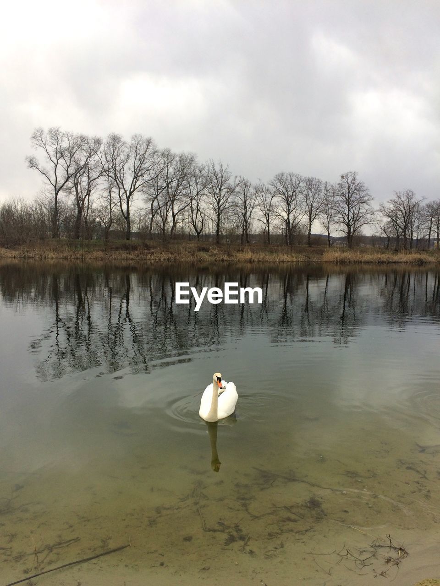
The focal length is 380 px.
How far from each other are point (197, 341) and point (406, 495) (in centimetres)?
843

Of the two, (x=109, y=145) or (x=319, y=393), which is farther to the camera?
(x=109, y=145)

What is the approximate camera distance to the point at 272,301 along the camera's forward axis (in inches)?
852

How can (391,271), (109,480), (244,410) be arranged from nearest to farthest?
(109,480) → (244,410) → (391,271)

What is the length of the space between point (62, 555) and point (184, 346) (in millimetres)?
8246

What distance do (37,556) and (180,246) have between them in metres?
59.0

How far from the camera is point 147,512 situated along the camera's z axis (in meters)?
4.59

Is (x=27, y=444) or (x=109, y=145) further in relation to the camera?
(x=109, y=145)

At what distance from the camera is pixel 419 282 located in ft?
111

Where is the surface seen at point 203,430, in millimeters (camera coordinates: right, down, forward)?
(-285, 2406, 6699)

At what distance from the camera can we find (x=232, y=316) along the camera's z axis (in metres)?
17.2

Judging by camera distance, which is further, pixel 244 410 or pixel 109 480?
pixel 244 410

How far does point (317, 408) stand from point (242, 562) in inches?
165

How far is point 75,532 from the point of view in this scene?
4.27 meters

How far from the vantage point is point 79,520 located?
4.46 meters

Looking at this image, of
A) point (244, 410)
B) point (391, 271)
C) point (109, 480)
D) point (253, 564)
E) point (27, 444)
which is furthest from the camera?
point (391, 271)

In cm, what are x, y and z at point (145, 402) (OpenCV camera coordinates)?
(-152, 224, 784)

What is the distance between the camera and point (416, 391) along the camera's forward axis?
8.55 m

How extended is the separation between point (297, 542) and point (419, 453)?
9.31ft

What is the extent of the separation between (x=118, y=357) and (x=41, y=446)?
467cm

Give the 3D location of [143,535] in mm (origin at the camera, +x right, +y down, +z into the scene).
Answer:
(-847, 2693, 4242)

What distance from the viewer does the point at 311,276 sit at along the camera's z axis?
125ft

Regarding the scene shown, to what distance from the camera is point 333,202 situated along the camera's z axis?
3014 inches
